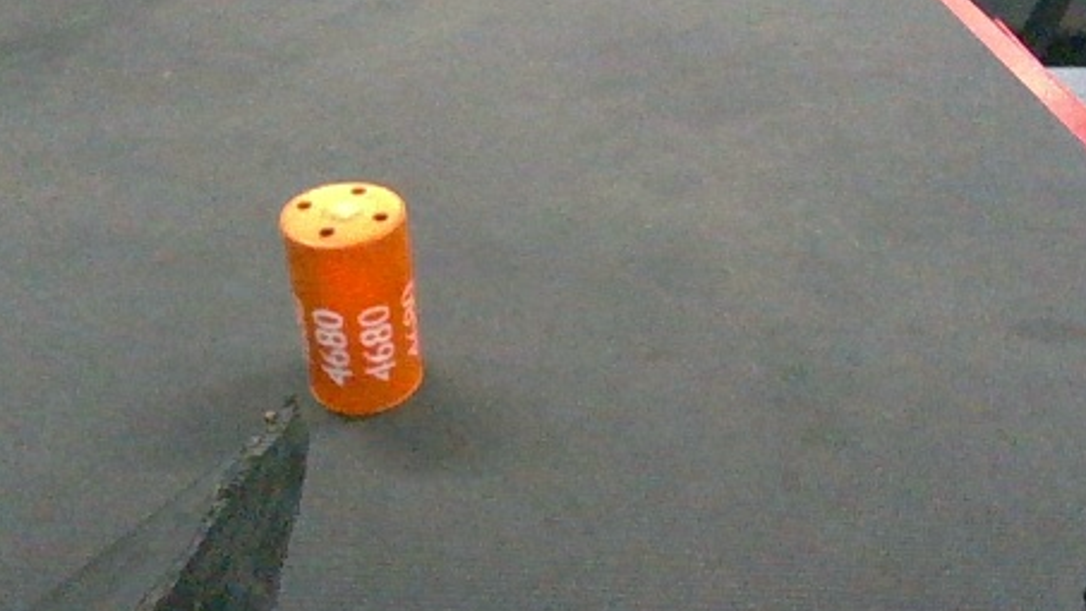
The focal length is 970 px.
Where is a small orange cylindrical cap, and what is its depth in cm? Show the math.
Pixel: (344, 231)
Endpoints: (339, 186), (366, 412)
Size in pixels = √((366 - 339)² + (412 - 186)²) = 228 px
Actual size ≈ 8.8 cm
Depth = focal length · actual size / size in pixels = 970 · 8.8 / 228 = 37.4 cm
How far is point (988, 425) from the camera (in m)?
0.380
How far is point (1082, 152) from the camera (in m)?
0.610
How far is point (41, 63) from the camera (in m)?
0.698
